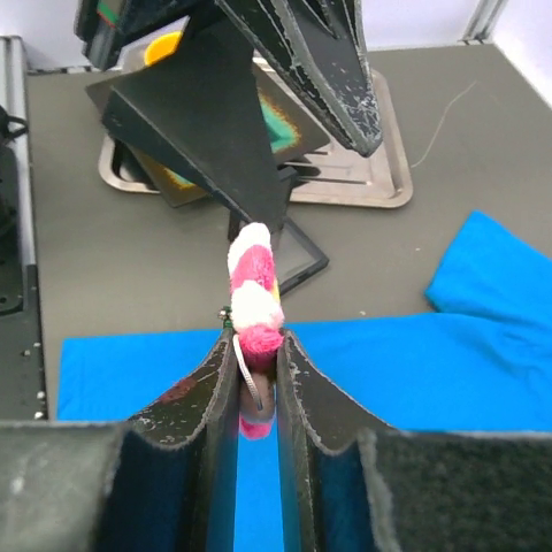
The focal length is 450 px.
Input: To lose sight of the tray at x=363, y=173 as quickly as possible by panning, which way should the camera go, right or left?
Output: Left.
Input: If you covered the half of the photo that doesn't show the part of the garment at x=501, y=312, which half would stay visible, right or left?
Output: Right.
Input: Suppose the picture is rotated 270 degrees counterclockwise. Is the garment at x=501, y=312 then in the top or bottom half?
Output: Bottom.
